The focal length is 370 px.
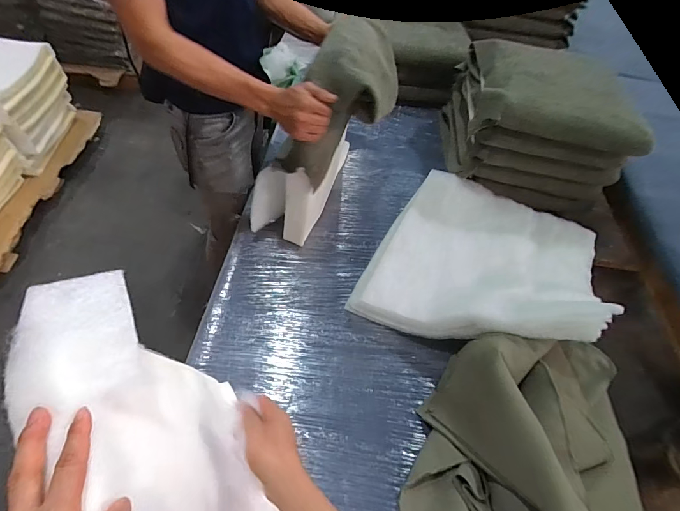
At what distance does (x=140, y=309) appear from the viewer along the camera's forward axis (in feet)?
5.229

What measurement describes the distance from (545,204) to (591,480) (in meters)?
0.687

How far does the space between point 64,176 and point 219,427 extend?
1902 mm

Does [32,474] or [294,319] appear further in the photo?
[294,319]

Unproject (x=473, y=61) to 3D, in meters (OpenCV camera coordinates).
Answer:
(0.406, -0.590, 1.132)

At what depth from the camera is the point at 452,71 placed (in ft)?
4.232

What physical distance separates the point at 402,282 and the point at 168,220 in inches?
53.13

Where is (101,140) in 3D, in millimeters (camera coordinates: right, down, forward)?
(-1313, -631, 2045)

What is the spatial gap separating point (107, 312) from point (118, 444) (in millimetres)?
142

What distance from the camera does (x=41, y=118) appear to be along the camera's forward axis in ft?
5.696

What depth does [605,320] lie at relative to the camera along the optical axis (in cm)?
69.4

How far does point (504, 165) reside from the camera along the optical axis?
41.17 inches

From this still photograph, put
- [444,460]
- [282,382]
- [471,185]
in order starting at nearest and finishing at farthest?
[444,460] < [282,382] < [471,185]

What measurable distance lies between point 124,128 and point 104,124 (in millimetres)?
105

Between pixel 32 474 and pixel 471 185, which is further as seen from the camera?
pixel 471 185

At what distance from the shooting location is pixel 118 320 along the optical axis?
0.425 m

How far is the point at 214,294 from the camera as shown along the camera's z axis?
0.877m

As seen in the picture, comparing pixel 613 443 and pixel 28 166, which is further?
pixel 28 166

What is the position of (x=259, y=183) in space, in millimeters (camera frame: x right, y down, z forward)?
(-185, -167, 856)

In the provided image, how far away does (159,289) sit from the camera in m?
1.639

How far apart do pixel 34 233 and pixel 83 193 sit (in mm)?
288

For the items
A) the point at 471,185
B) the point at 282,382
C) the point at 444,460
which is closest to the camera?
the point at 444,460

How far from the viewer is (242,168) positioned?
40.59 inches
